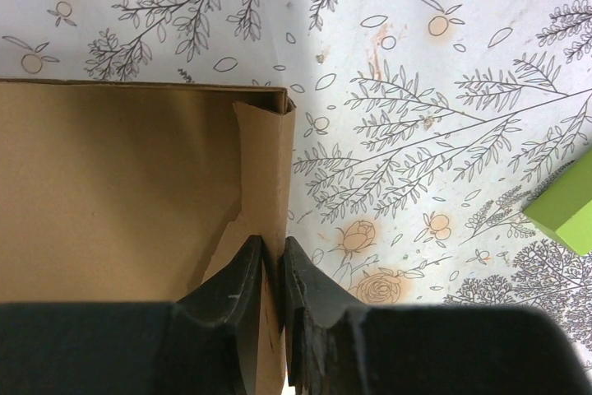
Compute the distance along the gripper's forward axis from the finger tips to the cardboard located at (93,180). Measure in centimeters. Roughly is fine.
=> Still 3cm.
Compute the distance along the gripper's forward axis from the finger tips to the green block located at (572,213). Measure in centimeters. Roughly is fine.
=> Still 2cm.
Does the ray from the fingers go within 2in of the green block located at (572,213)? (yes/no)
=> No
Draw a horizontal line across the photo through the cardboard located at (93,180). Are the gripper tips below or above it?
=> The gripper tips appear below the cardboard located at (93,180) in the photo.
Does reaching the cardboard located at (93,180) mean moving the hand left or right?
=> Hmm, left.
